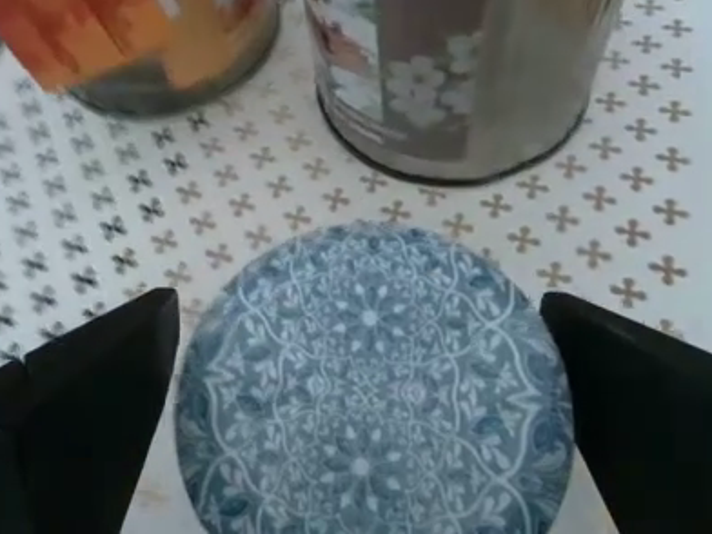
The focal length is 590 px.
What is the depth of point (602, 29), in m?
0.126
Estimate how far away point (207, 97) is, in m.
0.177
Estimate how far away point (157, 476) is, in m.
0.127
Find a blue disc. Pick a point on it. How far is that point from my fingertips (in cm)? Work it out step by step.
Where the fingertips would meet: at (356, 316), depth ~ 11.0 cm
Blue disc: at (373, 356), depth ~ 9.4 cm
Forward = object depth - fingertip depth = 9.4 - 11.0 = -1.6 cm
Right of the fingertips ~ 0.1 cm
Down from the fingertips ~ 0.4 cm
Distance = sqrt(forward**2 + right**2 + down**2) = sqrt((-1.6)**2 + 0.1**2 + 0.4**2) = 1.7 cm
